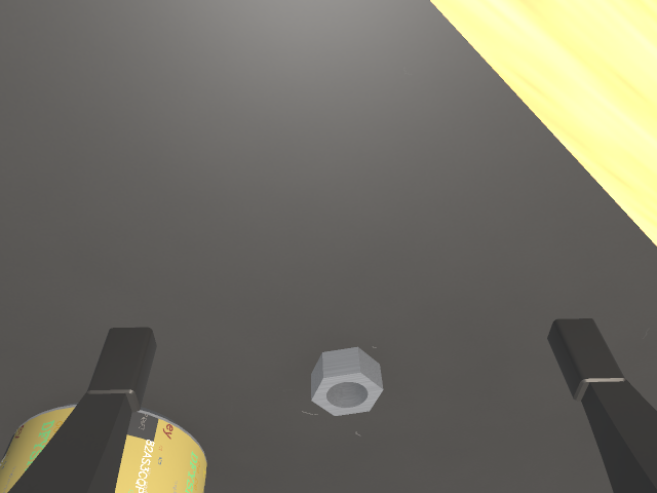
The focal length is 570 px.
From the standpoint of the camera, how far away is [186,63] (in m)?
0.12

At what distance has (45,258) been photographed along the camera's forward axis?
0.15m

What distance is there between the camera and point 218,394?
18.7cm

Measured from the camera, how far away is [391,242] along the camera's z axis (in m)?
0.15

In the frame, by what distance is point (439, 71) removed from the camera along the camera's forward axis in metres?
0.12

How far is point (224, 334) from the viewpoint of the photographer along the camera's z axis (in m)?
0.17

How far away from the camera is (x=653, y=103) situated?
12.9 cm

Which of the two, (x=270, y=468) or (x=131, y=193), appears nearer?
(x=131, y=193)

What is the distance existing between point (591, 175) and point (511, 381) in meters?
0.08

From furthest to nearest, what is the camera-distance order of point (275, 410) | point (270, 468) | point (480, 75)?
point (270, 468)
point (275, 410)
point (480, 75)

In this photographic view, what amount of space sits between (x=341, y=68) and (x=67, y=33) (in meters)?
0.06

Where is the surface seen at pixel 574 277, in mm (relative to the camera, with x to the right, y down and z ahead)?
(69, 9, 161)

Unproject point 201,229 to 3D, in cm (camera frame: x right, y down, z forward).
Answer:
(-3.2, -0.4, 14.5)

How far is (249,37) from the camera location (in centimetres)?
11.6

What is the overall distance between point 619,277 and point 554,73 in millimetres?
69

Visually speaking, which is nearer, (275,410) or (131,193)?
(131,193)

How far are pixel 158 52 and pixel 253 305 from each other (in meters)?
0.07
